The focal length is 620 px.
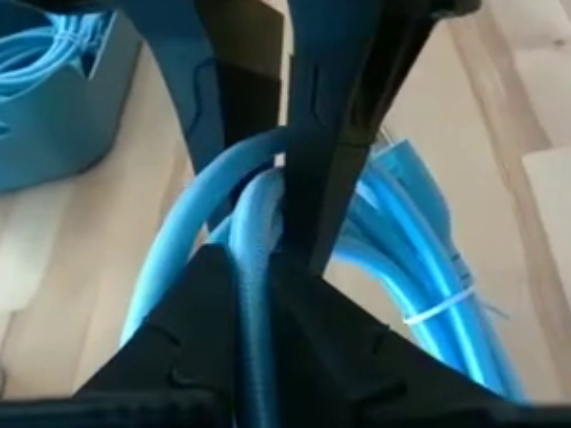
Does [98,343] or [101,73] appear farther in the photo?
[101,73]

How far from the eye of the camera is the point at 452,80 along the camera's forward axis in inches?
13.56

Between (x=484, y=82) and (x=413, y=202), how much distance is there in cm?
20.9

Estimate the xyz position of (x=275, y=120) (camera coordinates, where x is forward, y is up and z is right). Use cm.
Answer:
(15.9, 2.4, -0.3)

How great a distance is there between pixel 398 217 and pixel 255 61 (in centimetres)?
5.0

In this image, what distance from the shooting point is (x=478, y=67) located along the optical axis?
0.344 metres

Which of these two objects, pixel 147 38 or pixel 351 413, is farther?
pixel 147 38

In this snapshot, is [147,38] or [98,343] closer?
[147,38]

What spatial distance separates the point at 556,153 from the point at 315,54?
209 millimetres

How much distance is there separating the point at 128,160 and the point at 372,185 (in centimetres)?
27.9

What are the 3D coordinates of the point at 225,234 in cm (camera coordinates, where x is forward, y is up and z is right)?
(11.5, -0.4, -1.1)

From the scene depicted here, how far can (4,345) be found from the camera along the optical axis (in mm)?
328

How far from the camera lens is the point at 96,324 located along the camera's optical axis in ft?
1.039

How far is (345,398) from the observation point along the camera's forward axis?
64mm

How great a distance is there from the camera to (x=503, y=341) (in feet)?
0.818

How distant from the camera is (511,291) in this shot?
0.855ft

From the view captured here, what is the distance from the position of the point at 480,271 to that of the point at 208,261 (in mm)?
194

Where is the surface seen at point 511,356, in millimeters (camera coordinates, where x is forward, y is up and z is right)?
(245, -52, 82)

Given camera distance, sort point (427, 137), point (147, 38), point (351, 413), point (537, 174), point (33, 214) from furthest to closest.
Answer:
point (33, 214) > point (427, 137) > point (537, 174) > point (147, 38) > point (351, 413)

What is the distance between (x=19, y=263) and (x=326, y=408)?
34.0cm

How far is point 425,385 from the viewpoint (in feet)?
0.214

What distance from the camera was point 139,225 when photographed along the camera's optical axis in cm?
35.3

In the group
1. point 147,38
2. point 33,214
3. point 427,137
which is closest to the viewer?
point 147,38
